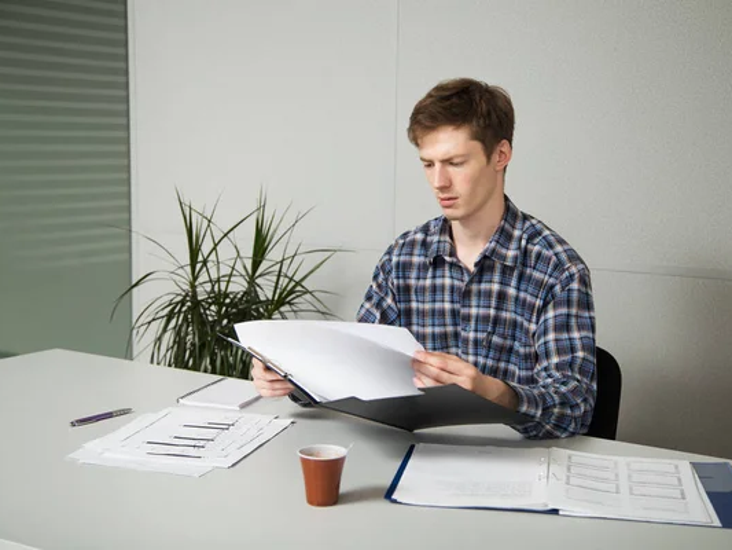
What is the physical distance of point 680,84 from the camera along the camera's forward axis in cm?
274

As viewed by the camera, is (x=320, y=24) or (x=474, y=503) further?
(x=320, y=24)

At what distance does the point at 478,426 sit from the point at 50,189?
273 cm

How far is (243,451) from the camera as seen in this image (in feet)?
5.10

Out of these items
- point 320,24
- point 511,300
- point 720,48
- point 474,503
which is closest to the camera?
point 474,503

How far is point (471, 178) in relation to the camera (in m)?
1.99

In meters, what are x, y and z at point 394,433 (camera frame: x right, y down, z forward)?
(0.06, 0.32, 1.69)

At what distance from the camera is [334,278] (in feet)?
11.6

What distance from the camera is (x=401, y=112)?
10.8 feet

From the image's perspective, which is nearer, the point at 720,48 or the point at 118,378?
the point at 118,378

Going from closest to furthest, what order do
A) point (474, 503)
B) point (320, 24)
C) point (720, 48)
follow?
point (474, 503)
point (720, 48)
point (320, 24)

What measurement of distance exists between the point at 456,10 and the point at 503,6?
186 mm

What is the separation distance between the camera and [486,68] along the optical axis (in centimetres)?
309

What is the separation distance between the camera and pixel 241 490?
1.38 meters

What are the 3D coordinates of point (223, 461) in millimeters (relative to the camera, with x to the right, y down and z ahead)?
(-256, 333, 1504)

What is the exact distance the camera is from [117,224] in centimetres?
406

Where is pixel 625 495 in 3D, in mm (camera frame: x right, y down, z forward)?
(421, 357, 1354)

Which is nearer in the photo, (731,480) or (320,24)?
(731,480)

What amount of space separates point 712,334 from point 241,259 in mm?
1878

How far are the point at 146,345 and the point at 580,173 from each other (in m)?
2.26

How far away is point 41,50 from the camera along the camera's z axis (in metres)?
3.72

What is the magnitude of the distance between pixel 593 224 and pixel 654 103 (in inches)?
17.8

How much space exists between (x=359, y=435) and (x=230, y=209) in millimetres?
2277
